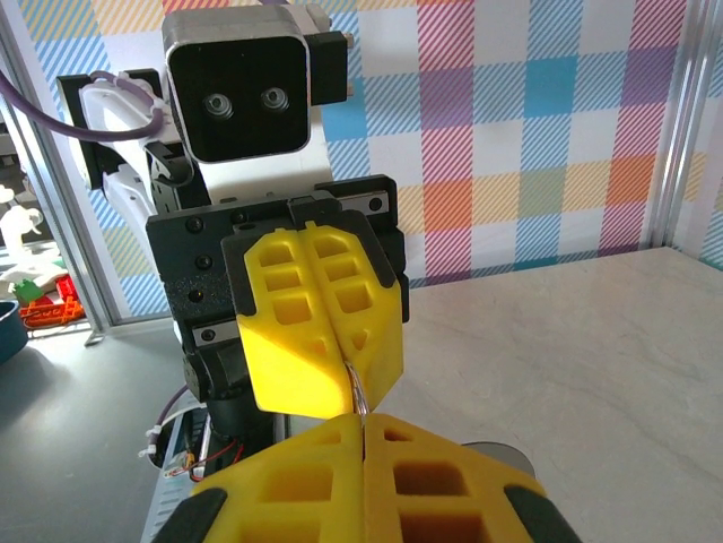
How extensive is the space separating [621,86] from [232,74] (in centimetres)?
80.4

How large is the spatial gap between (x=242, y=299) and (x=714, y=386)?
0.569m

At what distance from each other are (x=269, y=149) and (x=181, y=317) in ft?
0.244

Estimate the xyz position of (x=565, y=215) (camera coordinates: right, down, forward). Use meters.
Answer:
(0.386, -0.106, 0.816)

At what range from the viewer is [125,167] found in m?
0.435

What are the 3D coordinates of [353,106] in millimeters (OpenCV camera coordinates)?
(-5, -252, 673)

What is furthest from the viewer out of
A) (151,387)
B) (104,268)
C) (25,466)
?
(104,268)

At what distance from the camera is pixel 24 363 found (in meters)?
0.653

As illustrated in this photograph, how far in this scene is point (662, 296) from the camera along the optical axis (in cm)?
65.7

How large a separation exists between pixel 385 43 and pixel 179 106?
58.8 cm

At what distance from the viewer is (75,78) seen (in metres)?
0.399

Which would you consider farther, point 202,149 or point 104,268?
point 104,268

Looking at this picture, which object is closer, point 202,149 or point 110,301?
point 202,149

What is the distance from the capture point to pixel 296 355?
116 millimetres

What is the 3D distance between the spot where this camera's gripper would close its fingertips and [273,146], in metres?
0.108

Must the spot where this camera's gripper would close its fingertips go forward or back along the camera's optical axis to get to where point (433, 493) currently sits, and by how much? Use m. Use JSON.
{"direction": "back", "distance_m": 0.020}

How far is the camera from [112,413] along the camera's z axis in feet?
1.773

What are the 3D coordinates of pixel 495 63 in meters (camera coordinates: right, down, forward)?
(0.215, -0.323, 0.682)

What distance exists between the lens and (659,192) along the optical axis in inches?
32.18

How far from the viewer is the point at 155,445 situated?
1.582 ft

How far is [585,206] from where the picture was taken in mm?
815

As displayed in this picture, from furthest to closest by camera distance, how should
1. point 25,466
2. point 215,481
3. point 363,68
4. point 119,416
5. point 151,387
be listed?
point 363,68 > point 151,387 > point 119,416 > point 25,466 > point 215,481

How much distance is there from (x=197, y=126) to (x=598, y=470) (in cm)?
44.3

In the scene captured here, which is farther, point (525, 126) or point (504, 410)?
point (525, 126)

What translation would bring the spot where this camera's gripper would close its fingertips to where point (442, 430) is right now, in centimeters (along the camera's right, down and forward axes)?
(8.9, 13.1, 37.4)

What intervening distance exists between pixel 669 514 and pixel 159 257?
17.20 inches

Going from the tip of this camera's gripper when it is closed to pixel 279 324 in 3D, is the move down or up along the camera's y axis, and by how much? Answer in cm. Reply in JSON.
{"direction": "up", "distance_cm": 2.1}
